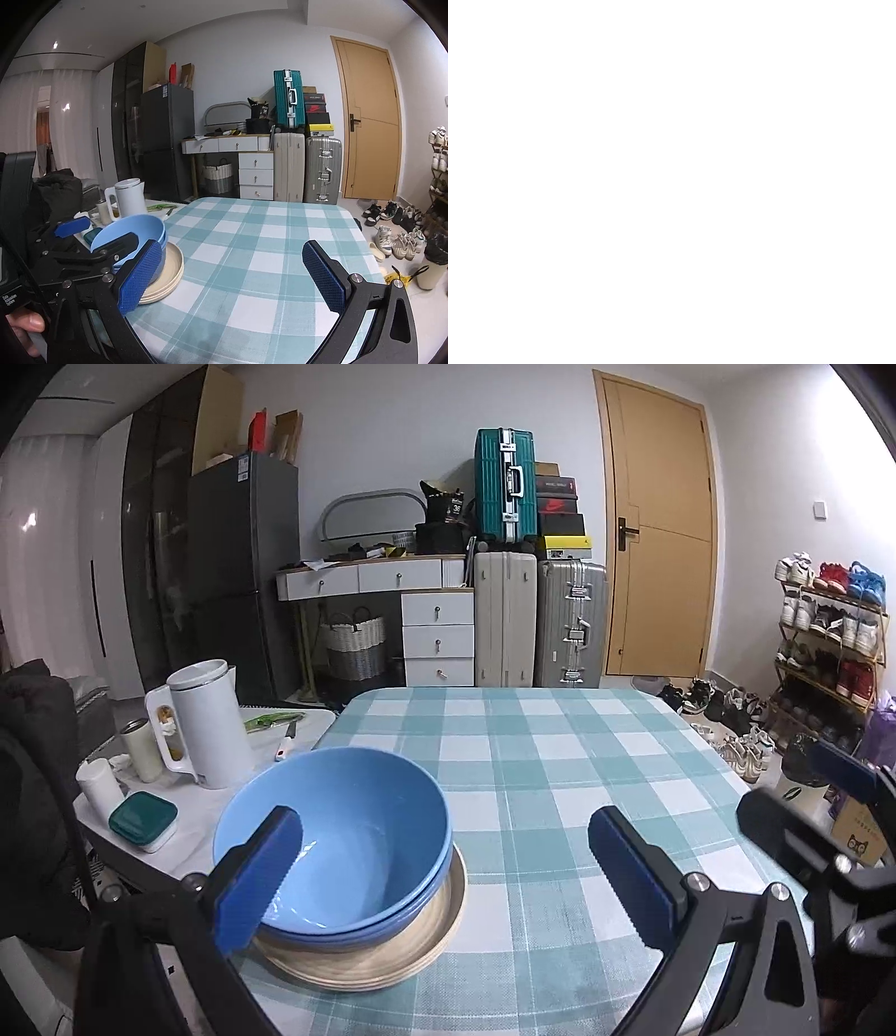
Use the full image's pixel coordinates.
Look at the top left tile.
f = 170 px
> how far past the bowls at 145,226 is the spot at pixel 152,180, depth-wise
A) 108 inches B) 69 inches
B) 69 inches
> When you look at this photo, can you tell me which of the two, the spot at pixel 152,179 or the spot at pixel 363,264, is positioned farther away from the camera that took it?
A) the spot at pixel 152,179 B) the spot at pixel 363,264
A) the spot at pixel 152,179
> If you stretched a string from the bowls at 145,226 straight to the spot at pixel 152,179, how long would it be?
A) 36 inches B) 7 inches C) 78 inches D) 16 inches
C) 78 inches
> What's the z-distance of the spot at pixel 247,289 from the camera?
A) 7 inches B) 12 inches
B) 12 inches
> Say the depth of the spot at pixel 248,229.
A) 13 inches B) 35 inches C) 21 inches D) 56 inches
C) 21 inches
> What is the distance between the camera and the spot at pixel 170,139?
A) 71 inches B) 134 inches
A) 71 inches
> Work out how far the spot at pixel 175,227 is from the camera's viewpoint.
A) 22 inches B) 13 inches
A) 22 inches
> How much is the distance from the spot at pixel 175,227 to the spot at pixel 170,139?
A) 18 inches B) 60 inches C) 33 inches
B) 60 inches
